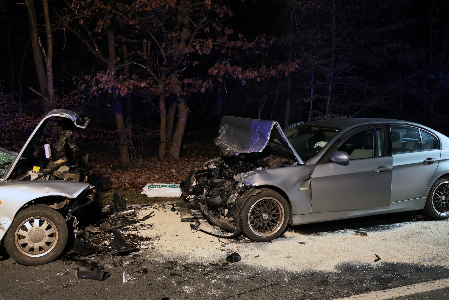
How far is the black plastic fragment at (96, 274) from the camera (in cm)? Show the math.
Edges: (77, 271), (109, 275)
Actual span ≈ 38.8 cm
Span in the image = sqrt((109 - 77)^2 + (275 - 271)^2) = 32 px
Focal length ≈ 370 px
Depth = focal length * actual span / span in the image = 370 * 38.8 / 32 = 448.6 cm
